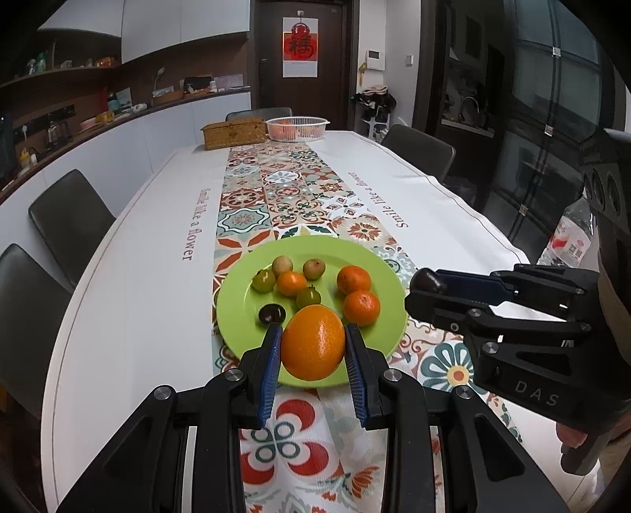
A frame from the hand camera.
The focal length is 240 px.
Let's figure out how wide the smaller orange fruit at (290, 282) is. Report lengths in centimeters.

3.2

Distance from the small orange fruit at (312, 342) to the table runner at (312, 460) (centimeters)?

14.1

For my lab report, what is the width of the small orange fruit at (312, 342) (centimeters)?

2.9

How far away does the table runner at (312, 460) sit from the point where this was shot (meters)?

0.158

